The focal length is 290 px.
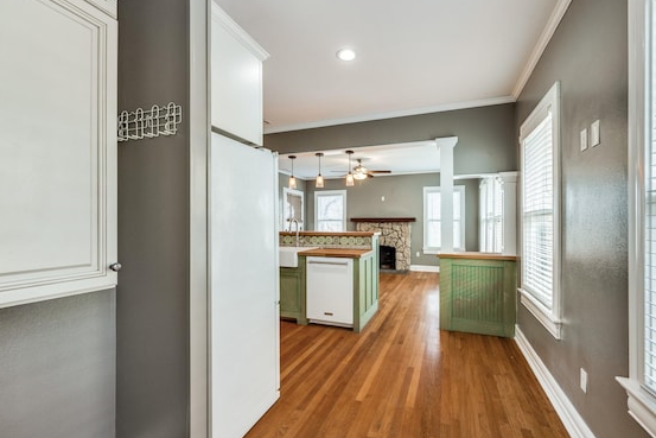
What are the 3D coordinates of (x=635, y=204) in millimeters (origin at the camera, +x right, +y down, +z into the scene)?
(1185, -54, 1044)

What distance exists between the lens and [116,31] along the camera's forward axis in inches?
49.1

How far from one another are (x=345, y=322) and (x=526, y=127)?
105 inches

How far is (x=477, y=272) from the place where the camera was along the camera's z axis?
3055 mm

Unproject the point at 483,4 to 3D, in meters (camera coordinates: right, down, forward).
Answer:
(0.98, -1.34, 1.76)

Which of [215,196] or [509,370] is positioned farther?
[509,370]

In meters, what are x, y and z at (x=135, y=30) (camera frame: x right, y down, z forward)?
(-0.86, -0.85, 1.37)

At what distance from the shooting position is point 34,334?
1194 mm

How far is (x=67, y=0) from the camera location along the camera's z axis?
1084mm

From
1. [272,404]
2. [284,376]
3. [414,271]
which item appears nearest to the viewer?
[272,404]

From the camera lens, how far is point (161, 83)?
1.33 meters

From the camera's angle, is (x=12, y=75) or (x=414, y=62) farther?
(x=414, y=62)

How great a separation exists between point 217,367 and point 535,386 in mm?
2210

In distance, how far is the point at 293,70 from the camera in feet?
8.67

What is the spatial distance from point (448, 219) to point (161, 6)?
304 centimetres

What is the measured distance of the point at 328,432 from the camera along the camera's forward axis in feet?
5.47

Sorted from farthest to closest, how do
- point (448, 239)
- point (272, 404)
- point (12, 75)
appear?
point (448, 239), point (272, 404), point (12, 75)

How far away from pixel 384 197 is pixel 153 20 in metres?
6.86

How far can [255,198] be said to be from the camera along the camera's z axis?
1.79 m

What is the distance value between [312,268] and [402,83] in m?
2.23

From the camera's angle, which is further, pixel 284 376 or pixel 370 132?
pixel 370 132

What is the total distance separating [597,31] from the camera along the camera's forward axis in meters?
1.36

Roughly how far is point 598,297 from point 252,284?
1819 mm
